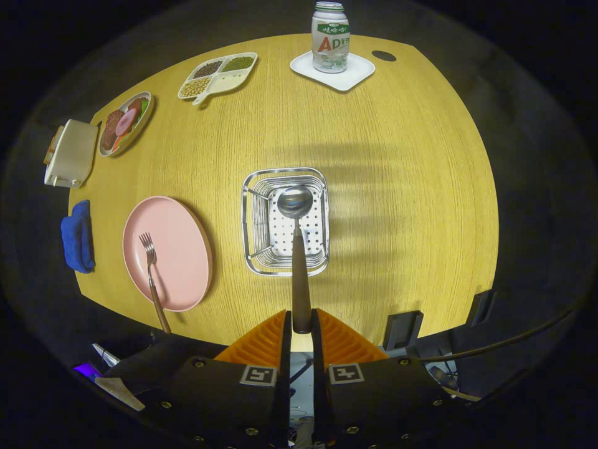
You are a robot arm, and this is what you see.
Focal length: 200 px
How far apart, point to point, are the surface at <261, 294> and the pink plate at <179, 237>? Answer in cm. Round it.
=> 17
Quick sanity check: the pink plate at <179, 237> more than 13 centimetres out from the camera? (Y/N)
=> Y.
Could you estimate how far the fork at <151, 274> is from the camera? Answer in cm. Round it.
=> 27
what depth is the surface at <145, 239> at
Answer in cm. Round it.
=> 28
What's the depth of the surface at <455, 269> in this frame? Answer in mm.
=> 241
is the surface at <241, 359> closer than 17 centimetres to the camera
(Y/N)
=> Y.
